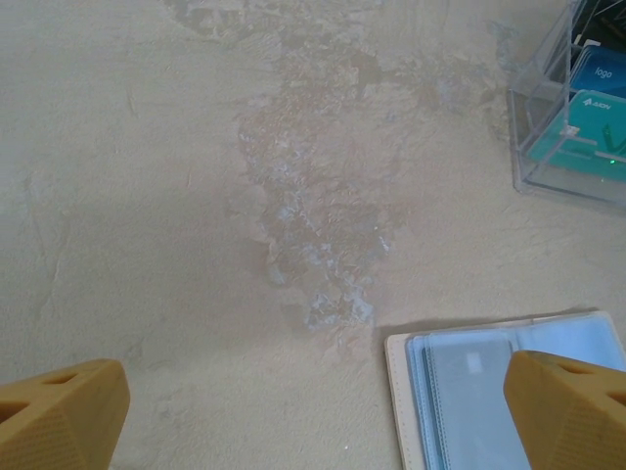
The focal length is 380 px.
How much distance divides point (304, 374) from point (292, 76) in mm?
199

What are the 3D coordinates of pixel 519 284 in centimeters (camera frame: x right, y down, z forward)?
(13.8, 3.4, 24.8)

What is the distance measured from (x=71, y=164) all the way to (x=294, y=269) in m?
0.144

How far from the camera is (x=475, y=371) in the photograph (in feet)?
0.686

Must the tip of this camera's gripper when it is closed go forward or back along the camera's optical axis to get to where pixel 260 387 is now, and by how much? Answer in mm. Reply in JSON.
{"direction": "forward", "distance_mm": 105}

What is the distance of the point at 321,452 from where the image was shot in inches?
7.62

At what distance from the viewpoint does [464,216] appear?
0.847 feet

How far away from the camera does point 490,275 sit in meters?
0.247

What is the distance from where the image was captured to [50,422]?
70mm

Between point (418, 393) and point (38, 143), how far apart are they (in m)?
0.258

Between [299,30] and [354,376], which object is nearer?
[354,376]

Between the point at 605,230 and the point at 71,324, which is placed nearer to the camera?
the point at 71,324

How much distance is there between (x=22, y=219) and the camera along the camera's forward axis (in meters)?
0.205

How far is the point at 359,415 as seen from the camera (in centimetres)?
20.3

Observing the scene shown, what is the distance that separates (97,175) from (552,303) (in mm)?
295

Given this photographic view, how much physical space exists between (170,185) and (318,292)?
4.26 inches

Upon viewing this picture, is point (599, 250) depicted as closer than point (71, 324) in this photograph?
No

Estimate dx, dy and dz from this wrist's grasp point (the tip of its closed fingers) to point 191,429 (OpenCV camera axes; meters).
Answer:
(-0.059, 0.063, 0.093)

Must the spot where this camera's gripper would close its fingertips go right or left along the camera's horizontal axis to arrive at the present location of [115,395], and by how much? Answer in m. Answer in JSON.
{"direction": "left", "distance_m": 0.047}

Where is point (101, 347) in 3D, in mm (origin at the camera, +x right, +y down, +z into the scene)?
(-105, 58, 191)

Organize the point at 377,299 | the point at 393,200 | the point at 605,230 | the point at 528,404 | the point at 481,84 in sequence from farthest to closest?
the point at 481,84, the point at 605,230, the point at 393,200, the point at 377,299, the point at 528,404

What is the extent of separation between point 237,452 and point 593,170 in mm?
307

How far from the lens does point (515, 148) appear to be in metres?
0.282

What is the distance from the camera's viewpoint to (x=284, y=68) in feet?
0.897

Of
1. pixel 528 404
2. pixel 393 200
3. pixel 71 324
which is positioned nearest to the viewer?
pixel 528 404

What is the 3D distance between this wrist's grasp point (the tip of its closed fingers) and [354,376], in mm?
126

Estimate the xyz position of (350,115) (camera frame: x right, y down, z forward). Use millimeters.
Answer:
(29, -83, 270)
